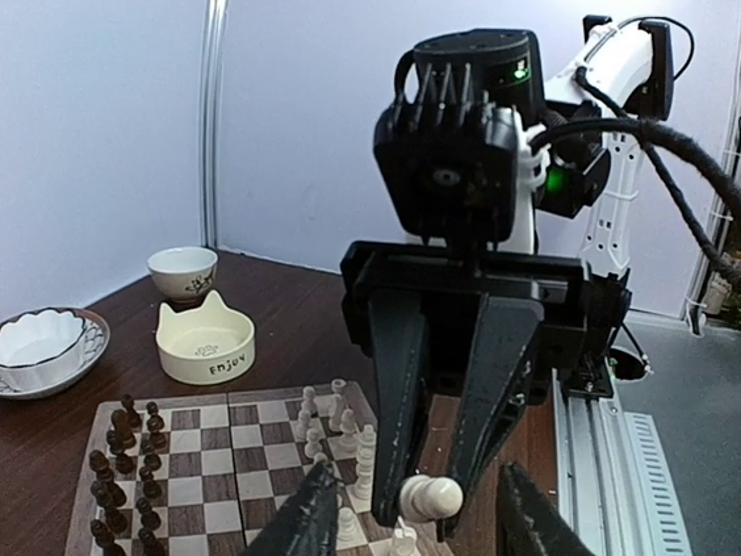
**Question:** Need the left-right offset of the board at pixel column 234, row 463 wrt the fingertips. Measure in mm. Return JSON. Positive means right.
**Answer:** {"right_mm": -158}

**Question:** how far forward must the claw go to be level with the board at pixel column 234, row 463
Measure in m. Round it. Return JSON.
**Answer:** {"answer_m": 0.16}

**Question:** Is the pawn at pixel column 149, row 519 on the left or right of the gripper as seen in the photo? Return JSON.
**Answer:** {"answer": "left"}

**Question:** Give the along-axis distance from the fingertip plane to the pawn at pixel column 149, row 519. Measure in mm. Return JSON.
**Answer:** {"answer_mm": 78}

